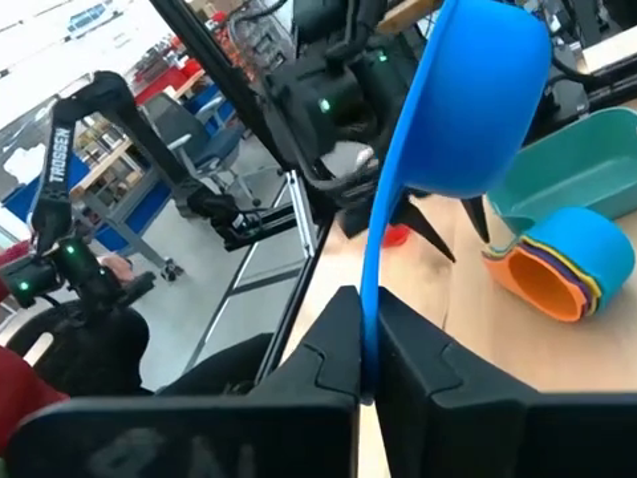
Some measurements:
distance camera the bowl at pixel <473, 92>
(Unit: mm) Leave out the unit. 114
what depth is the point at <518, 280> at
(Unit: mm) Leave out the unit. 380
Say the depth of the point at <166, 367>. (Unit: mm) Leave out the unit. 2526
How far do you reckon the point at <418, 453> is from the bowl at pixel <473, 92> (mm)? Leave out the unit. 92
